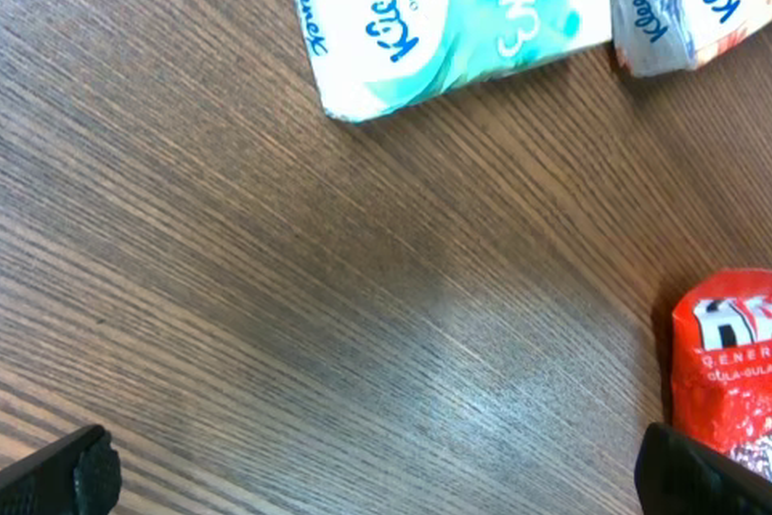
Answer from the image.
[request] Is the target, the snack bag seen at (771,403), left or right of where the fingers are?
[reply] Right
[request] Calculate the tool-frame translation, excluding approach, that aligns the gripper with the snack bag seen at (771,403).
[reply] Right: 13.8 centimeters and down: 5.0 centimeters
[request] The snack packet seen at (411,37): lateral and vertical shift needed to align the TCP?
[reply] Right: 0.8 centimeters and up: 6.8 centimeters
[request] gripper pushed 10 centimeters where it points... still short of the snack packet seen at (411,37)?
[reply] No
